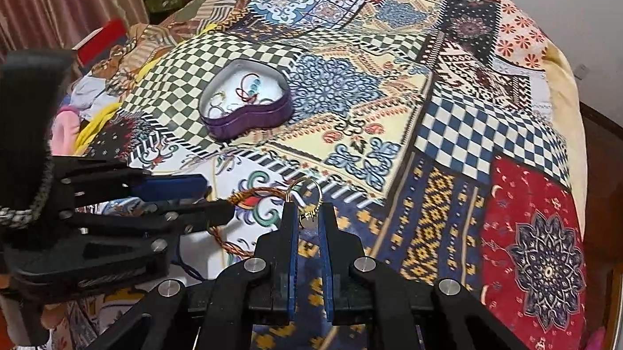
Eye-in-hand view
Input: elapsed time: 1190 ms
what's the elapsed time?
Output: The elapsed time is 1190 ms.
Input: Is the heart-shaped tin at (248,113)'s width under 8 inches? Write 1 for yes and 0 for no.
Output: 1
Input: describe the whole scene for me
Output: Black gripper jaws reach over a bed covered in a colorful patchwork-print spread with checks, florals and mandala designs. A purple heart-shaped tin holding small colorful items sits open on the bed, and another black gripper-like device comes in from the left near a patterned cord. Assorted colorful fabric items are piled at the far left.
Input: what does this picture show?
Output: It shows black gripper jaws holding a thin loop, like a bracelet, above a bed with a patchwork-print cover and an open heart-shaped tin.
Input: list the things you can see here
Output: A bed with a patchwork-print cover, a purple heart-shaped tin with small bits of jewelry-like items in it, black gripper parts, a patterned cord or bracelet, and a pile of colorful fabric items.
